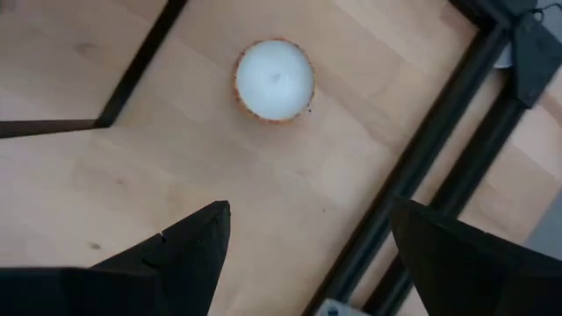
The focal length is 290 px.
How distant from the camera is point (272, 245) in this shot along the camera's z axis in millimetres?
265

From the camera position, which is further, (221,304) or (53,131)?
(221,304)

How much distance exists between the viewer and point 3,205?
0.220 m

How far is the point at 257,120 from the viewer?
0.797ft

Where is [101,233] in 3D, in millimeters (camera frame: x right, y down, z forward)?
(-152, 62, 237)

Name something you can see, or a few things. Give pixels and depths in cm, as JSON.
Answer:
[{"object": "small white tealight", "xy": [274, 80], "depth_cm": 20.6}]

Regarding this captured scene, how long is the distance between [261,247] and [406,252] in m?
0.188

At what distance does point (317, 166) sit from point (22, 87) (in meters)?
0.239

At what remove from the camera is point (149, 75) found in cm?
22.3

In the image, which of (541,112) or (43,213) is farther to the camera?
(541,112)

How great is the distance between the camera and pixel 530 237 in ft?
1.029

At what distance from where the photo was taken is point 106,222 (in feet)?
0.774

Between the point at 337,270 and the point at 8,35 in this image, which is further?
the point at 337,270

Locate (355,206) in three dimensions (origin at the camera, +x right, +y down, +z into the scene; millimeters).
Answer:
(70, 45, 273)

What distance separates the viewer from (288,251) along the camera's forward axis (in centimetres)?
26.9

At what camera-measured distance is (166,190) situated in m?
0.240

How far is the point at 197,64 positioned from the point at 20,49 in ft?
0.409

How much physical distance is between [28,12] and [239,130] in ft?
0.563
